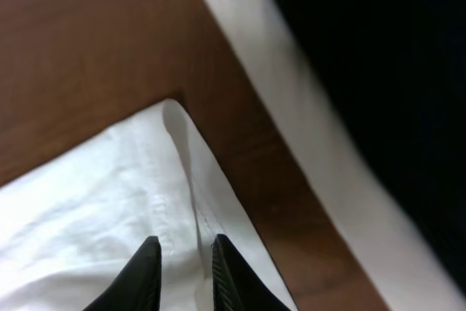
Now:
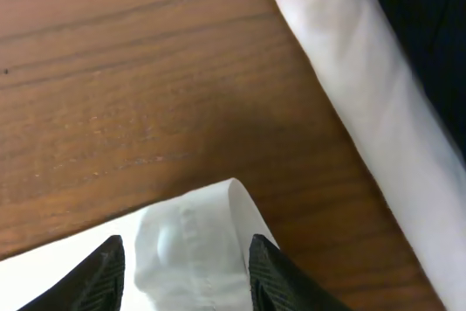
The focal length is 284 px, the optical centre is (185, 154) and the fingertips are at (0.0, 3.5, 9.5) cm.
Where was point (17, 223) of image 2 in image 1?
[1, 151]
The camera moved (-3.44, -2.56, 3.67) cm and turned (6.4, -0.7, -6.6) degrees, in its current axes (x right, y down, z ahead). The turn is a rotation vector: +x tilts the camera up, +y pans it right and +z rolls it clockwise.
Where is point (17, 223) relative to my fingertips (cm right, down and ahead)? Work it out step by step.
Match in image 1: (1, 151)
Lens distortion: small
Corrected for the turn = (1, 151) rotated by (-6.4, 0.7, 6.6) degrees = (5, 162)
Shift in y = 162 - 223 = -61 px
Pixels from centre = 162 - 154 = 8 px
Depth = (focal length · move down - pixels from centre · move ahead) / shift = (284 · (-2.56) - 8 · 3.67) / (-61) = (-727.04 - 29.36) / (-61) = -756.4 / (-61) = 12.4 cm
Right of the camera = (x - centre x) · depth / focal length = (17 - 185) · 12.4 / 284 = -7.3 cm
Down from the camera = (y - centre y) · depth / focal length = (223 - 154) · 12.4 / 284 = 3.0 cm
From the fingertips = (right, down, depth) - fingertips = (-7.3, 3.0, 12.4) - (0.0, 3.5, 9.5) = (-7.3, -0.5, 2.9) cm
Between the fingers? no
